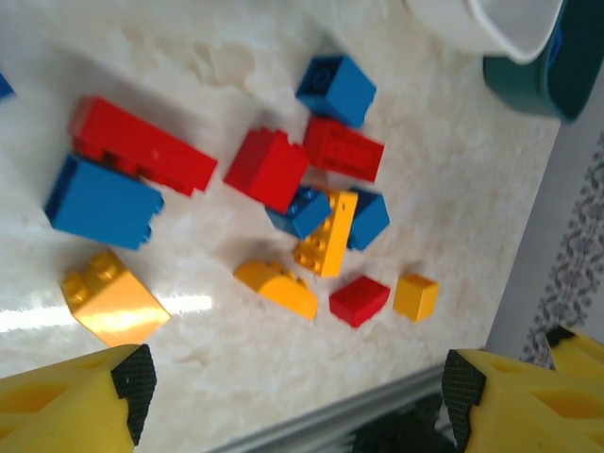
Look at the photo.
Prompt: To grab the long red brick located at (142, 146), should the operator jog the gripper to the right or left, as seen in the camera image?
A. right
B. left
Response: B. left

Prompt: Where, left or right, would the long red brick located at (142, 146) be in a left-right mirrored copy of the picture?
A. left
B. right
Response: B. right

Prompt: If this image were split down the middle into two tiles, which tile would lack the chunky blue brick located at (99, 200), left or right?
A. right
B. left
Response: A. right

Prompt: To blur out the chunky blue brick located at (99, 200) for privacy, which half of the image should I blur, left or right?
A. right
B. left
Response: B. left

